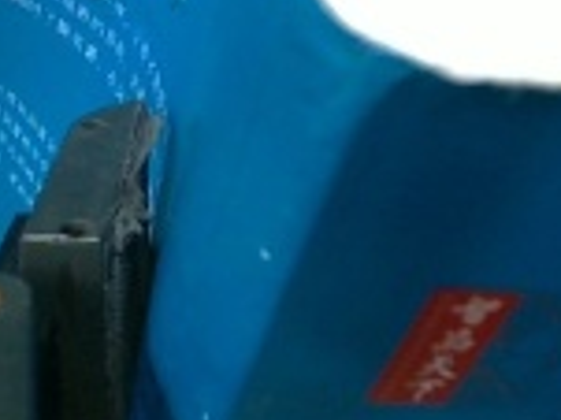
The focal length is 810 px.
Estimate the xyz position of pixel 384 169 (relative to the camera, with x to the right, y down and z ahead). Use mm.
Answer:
(6, -2, 47)

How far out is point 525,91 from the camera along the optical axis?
0.04 meters

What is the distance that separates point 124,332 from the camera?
76 millimetres

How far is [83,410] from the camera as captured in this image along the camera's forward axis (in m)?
0.07

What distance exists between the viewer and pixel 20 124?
0.513 ft

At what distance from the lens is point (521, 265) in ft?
0.17

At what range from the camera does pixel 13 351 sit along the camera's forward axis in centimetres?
6.0

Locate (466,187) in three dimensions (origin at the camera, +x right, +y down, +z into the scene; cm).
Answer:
(1.1, -0.1, 4.8)

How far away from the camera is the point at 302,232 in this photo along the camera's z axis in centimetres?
5.0

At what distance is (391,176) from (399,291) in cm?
1.0

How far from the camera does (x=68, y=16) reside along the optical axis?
137 millimetres

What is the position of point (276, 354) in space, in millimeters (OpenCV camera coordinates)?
(0, 10, 58)

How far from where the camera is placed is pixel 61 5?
0.14 m
